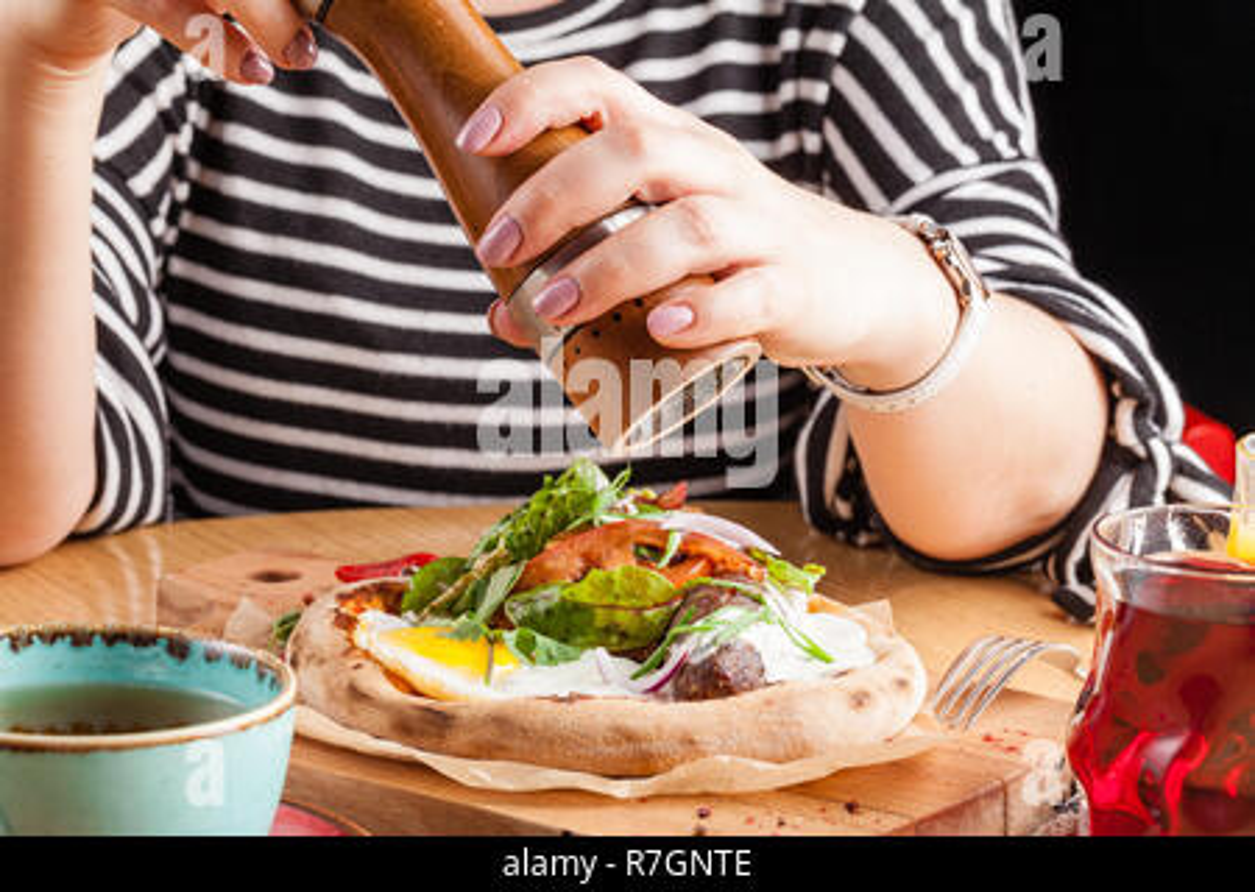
How far off is the metal fork near 991,675 from whoever took this picture?
Close to 802 millimeters.
Where along the depth axis is the parchment paper near 642,787, counting from the camera?
I'd say 733 millimeters.
Which has the larger distance to the camera, the surface at 935,316 or the wooden cutting board near 838,804?
Probably the surface at 935,316.
Which one is more distant from the lens: the sliced red onion near 718,531 or the flatbread near 612,717?
Probably the sliced red onion.
What is the distance between the camera and the surface at 1248,765?
The surface at 1248,765 sits about 657 millimeters away.
